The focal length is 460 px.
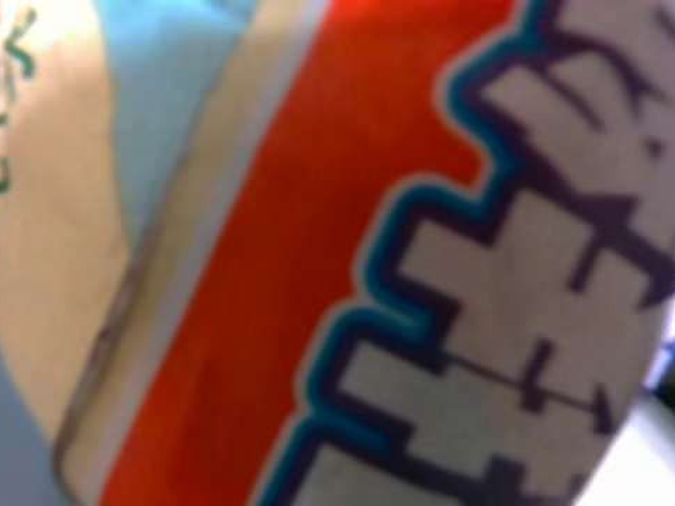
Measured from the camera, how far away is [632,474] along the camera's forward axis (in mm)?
525

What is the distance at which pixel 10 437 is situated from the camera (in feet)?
1.286

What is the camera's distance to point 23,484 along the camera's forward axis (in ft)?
1.243

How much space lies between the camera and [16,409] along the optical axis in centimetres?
41.0

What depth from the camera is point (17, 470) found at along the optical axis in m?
0.382

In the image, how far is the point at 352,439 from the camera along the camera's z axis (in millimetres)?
62

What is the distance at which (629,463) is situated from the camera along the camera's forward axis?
52.6cm
